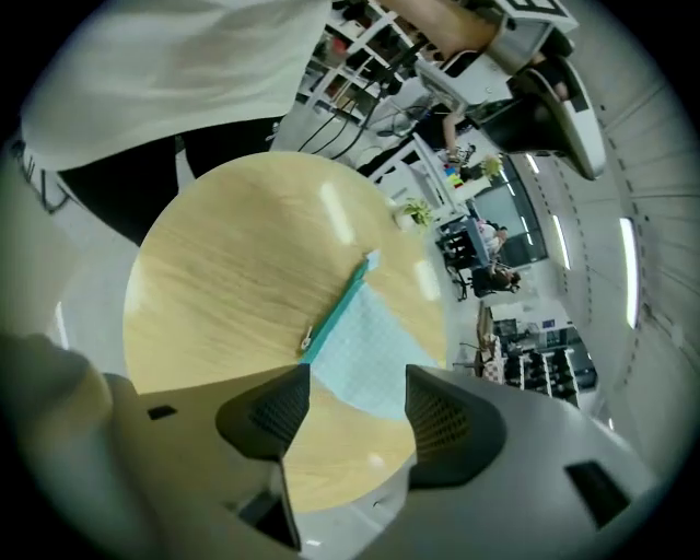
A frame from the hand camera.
I'd like the distance from the camera to point (455, 252).
3.09 m

From where this photo was taken, how far away is point (468, 338)?
2.94 m

How much more remote from the camera is point (492, 282) than point (438, 177)?
1.55 m

How far from point (435, 251) is point (438, 245)?
0.25 m

